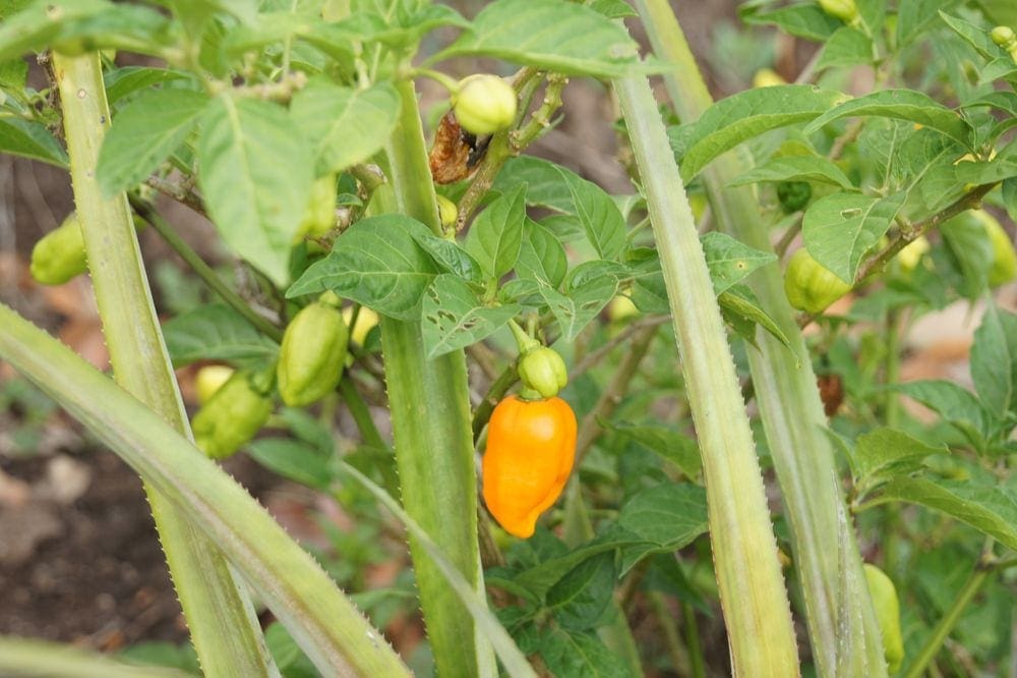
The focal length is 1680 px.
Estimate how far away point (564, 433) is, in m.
0.572
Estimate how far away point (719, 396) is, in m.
0.556
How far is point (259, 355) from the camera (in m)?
0.715
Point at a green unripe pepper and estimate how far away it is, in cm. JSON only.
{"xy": [312, 352], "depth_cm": 61.6}
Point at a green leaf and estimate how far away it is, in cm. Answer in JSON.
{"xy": [254, 179], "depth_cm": 44.4}
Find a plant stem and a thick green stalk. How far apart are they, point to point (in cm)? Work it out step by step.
Plant stem: at (431, 428), depth ≈ 56.8 cm
Thick green stalk: at (150, 379), depth ≈ 56.4 cm
Offset in the image plane ≈ 9.6 cm
Depth offset = 56.8 - 56.4 = 0.4 cm
Total distance = √(offset in the image plane² + depth offset²) = √(9.6² + 0.4²) = 9.6 cm
